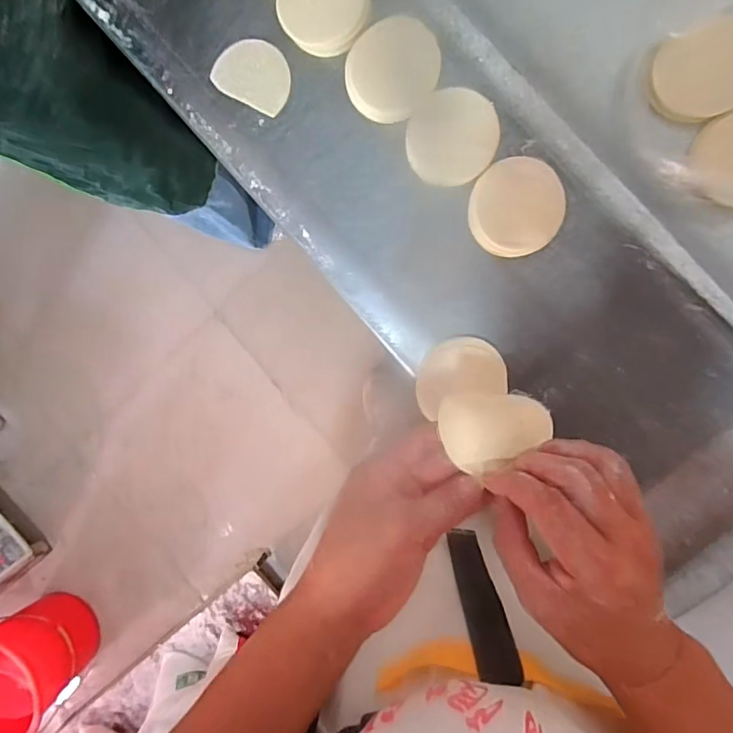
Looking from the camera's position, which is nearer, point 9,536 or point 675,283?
point 675,283

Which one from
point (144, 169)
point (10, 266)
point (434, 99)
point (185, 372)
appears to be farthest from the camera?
point (10, 266)

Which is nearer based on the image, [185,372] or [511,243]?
[511,243]

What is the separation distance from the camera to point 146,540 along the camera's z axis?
152.5 cm

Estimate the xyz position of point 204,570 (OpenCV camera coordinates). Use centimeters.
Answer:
(-48.3, 61.1, 152.6)

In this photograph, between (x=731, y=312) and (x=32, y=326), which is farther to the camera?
(x=32, y=326)

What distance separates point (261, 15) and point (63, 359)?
1.449 m

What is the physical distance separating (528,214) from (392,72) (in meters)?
0.188

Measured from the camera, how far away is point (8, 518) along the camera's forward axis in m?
1.596

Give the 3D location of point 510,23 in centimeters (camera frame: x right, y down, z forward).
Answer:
(14.2, -33.9, 50.3)

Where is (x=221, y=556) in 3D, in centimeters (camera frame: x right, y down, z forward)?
(-43.2, 56.5, 152.0)

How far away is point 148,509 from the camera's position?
4.904 feet

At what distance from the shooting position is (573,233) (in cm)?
49.4

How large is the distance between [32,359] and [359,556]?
1708 mm

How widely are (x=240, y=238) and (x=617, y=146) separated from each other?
0.971 m

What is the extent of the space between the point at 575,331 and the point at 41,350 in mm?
1692

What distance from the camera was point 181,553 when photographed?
59.87 inches

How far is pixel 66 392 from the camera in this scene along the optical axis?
5.365 feet

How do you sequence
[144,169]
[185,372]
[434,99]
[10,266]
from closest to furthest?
[434,99]
[144,169]
[185,372]
[10,266]

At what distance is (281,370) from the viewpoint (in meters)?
1.467

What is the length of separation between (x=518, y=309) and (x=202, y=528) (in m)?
1.303

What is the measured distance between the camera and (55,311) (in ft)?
5.400

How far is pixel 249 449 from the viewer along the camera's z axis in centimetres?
149.6
